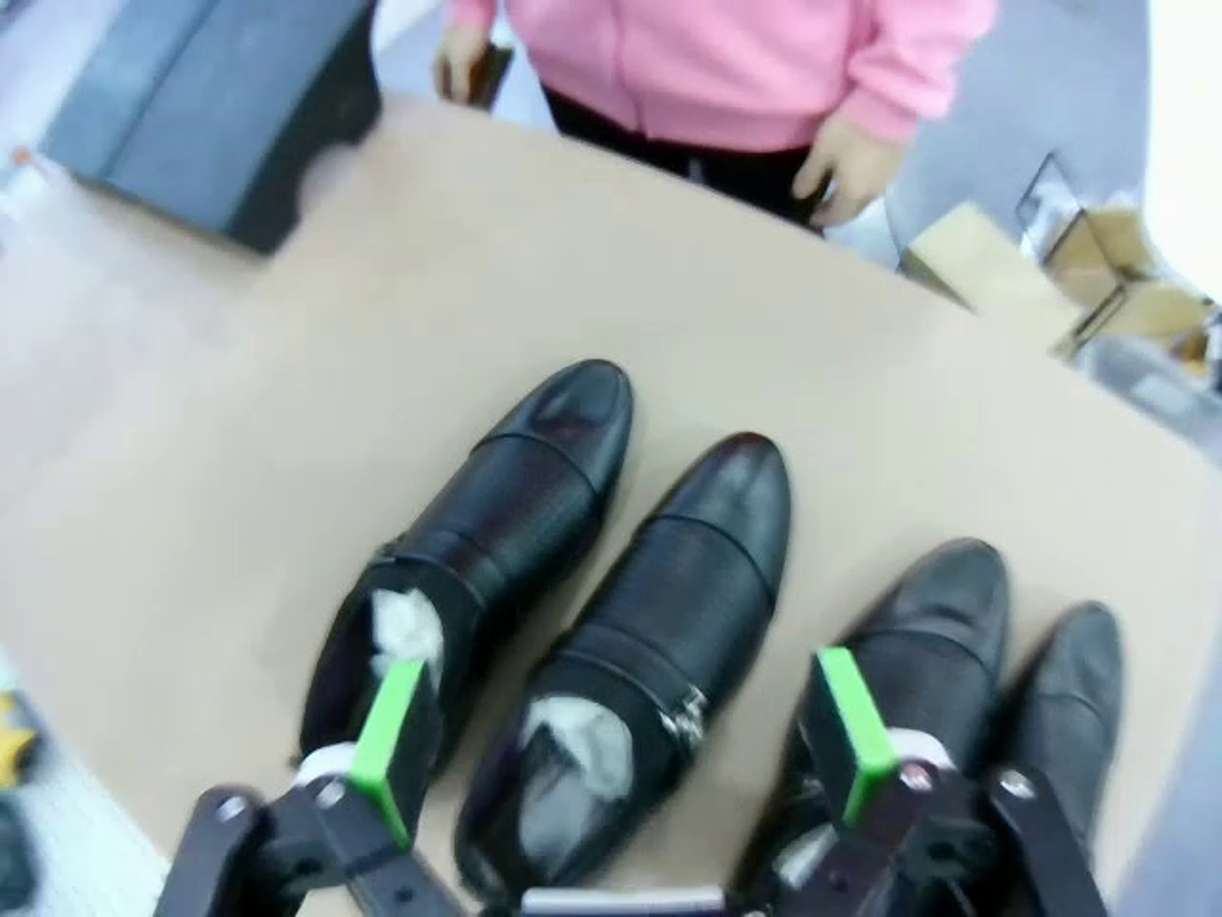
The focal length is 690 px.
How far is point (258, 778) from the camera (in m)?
0.36
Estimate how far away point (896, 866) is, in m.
0.07
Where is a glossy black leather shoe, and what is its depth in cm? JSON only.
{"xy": [604, 734], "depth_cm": 27.2}
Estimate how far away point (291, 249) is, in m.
0.49
